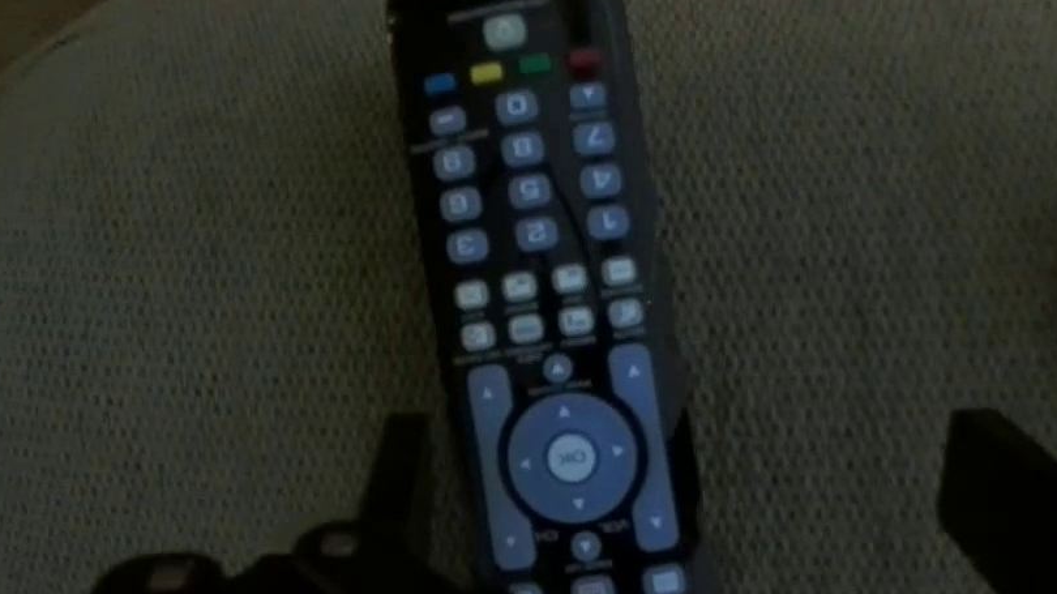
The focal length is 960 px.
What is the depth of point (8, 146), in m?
0.26
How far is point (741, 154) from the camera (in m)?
0.22
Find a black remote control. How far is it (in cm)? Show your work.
Pixel: (504, 8)
Edge pixels: (434, 319), (668, 279)
Size in the image = √((668 - 434)² + (319 - 279)²) = 237 px
Real size ≈ 4.8 cm
Depth = focal length × real size / size in the image = 960 × 4.8 / 237 = 19.4 cm
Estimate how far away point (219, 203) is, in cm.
23.0
